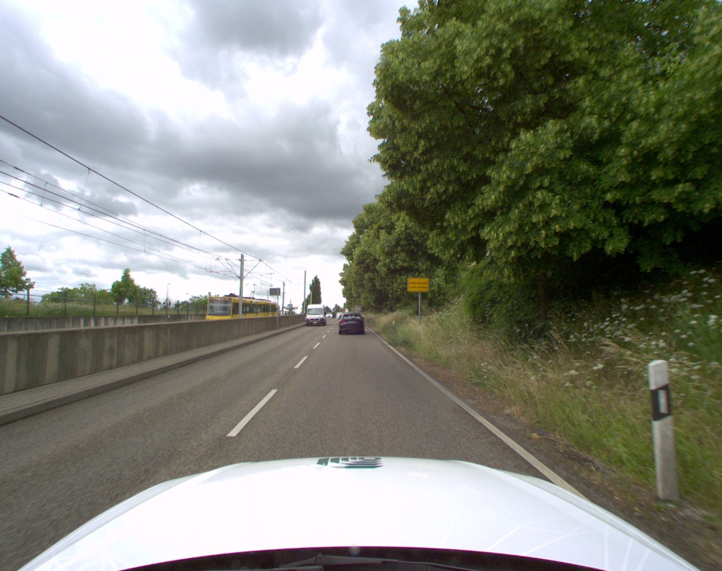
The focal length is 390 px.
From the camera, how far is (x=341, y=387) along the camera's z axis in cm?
782

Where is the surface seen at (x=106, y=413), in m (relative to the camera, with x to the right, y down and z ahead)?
(-3.95, 1.96, 5.83)

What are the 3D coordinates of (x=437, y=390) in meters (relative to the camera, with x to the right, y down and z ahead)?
(1.48, 2.02, 7.63)

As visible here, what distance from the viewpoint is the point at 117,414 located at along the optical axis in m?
5.77

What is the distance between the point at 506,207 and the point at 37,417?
334 inches

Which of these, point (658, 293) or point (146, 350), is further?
point (146, 350)

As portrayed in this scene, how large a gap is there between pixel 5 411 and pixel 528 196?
895 cm

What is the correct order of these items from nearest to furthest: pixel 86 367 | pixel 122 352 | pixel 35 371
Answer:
pixel 35 371
pixel 86 367
pixel 122 352

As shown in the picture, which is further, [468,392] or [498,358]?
[498,358]

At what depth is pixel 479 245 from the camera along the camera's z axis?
9.06m

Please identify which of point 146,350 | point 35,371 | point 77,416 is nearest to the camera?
point 77,416

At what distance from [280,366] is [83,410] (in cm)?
546

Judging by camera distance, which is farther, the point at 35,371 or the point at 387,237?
the point at 387,237

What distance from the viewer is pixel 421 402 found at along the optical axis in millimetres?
6484

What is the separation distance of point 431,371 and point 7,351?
8.62 meters

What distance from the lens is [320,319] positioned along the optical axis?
43.5m

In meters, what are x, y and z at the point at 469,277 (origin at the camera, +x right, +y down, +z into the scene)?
(4.50, -0.30, 16.60)

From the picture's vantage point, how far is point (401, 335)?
687 inches

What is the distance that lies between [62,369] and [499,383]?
865 cm

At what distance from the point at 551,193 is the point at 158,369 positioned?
977 centimetres

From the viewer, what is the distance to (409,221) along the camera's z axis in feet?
34.9

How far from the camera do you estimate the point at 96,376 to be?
27.3 feet

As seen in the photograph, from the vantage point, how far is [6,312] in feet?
55.8
